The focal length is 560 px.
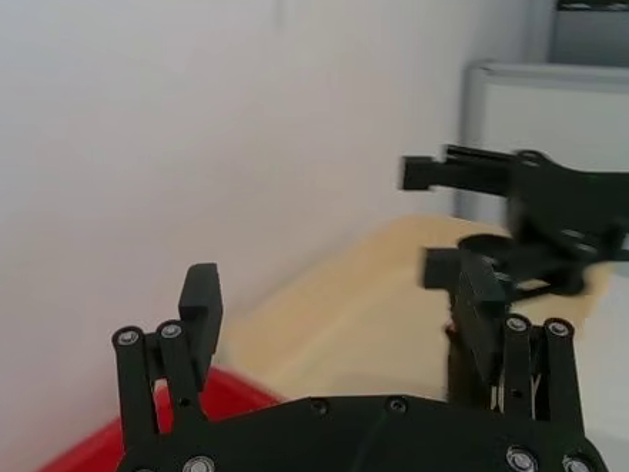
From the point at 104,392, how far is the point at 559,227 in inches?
15.16

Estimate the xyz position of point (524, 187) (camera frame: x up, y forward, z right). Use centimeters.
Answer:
(2.6, 29.6, 11.2)

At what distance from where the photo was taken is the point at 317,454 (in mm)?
118

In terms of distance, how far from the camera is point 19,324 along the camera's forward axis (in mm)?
397

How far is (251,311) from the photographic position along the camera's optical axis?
0.624m

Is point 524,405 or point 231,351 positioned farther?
point 231,351

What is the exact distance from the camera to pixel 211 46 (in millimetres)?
472

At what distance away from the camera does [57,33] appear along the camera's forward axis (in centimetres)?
36.2

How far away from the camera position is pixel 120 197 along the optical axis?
443 mm

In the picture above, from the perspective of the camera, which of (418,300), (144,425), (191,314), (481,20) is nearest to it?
(144,425)

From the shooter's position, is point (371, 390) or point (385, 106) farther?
point (385, 106)

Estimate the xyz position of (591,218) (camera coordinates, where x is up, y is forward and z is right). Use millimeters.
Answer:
(9, 281, 141)

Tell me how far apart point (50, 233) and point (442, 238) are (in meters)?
0.461

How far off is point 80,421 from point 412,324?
1.151 feet

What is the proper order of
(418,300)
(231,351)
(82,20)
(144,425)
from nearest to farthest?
(144,425), (82,20), (231,351), (418,300)

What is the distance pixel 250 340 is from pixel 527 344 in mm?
430

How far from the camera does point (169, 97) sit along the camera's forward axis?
0.453 meters

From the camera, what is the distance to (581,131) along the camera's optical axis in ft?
2.451

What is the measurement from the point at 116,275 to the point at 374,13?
420 millimetres

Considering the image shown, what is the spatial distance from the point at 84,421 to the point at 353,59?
1.518 feet

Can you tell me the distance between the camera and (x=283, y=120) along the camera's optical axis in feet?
1.905

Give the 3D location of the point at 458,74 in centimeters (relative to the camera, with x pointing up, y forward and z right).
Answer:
(25.2, 86.5, 22.5)

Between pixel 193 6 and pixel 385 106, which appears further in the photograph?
pixel 385 106
